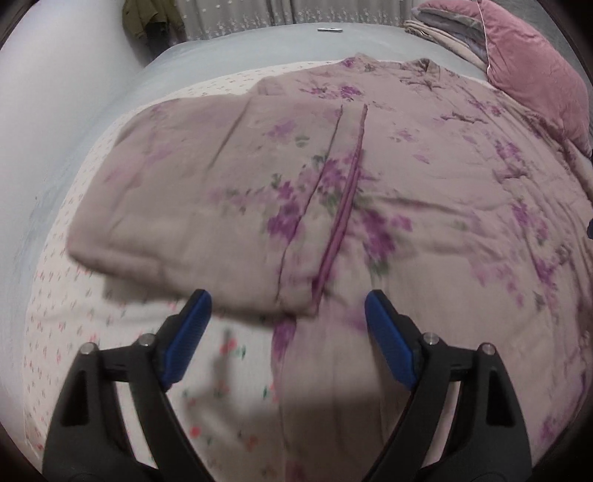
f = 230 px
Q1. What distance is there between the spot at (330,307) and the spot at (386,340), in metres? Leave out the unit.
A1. 0.038

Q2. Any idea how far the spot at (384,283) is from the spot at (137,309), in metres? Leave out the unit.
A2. 0.169

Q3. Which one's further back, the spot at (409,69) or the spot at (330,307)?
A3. spot at (409,69)

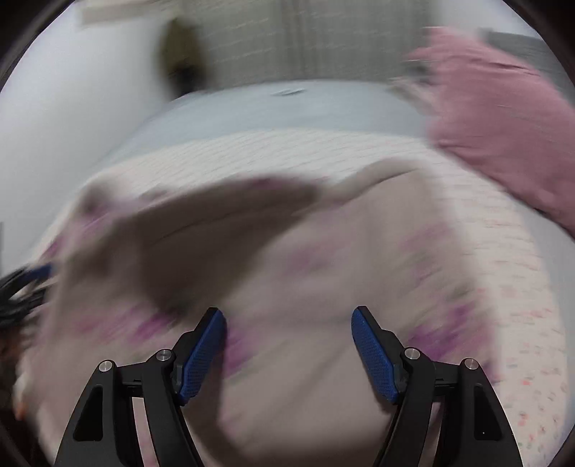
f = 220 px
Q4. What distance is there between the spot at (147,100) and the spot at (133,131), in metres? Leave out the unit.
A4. 1.193

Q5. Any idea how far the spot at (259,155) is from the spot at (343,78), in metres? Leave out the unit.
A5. 2.059

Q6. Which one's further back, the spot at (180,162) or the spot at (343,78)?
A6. spot at (343,78)

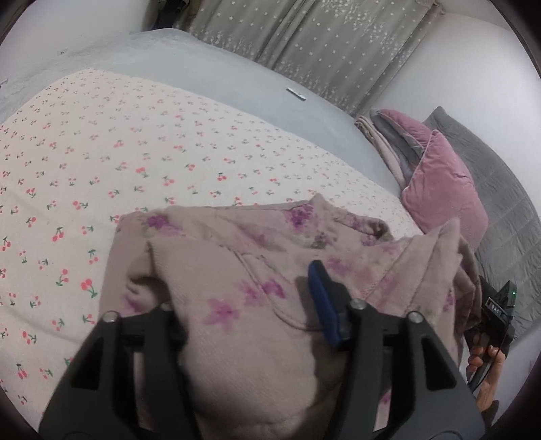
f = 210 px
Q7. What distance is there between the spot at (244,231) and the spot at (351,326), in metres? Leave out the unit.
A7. 0.132

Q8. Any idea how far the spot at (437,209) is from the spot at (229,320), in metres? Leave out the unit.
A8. 0.835

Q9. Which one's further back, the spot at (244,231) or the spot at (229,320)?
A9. spot at (244,231)

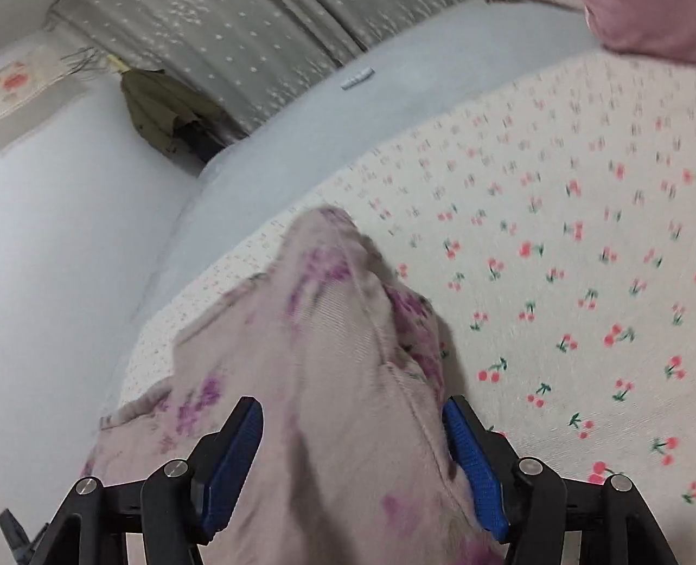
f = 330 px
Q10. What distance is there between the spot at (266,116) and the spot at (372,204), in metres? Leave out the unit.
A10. 2.164

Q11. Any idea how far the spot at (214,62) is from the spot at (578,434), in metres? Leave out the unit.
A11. 2.521

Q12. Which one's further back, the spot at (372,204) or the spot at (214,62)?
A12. spot at (214,62)

